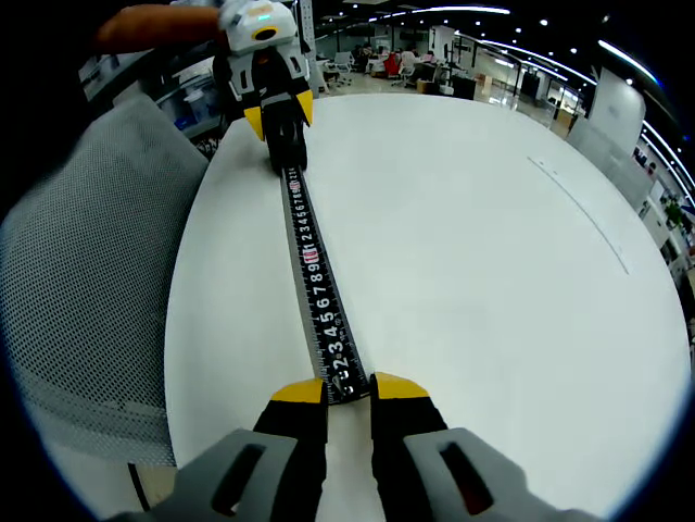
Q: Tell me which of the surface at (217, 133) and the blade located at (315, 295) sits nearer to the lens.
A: The blade located at (315, 295)
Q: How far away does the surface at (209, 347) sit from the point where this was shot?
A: Around 0.139m
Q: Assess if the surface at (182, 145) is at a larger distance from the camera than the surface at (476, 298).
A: Yep
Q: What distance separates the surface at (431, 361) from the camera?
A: Around 0.133m
